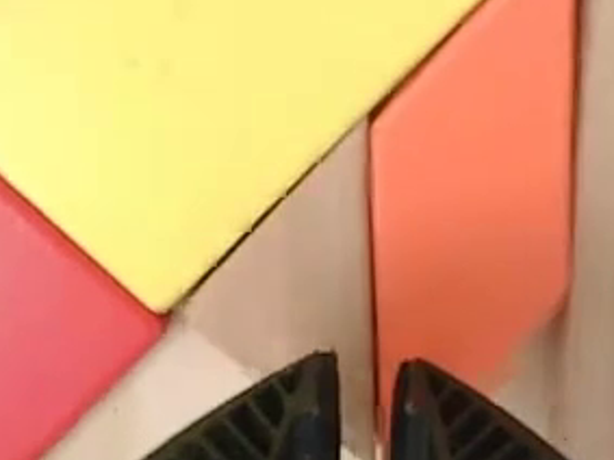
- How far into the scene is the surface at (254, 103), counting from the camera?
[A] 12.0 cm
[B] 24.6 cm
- A
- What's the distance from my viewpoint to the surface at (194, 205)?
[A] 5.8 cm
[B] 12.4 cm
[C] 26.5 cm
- B
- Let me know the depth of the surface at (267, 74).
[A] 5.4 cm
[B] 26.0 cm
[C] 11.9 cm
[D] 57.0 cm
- C
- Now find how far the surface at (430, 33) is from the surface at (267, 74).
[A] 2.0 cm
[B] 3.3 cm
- A
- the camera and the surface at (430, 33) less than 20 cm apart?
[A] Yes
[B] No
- A
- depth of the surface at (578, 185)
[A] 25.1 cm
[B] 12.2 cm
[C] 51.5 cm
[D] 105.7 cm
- B
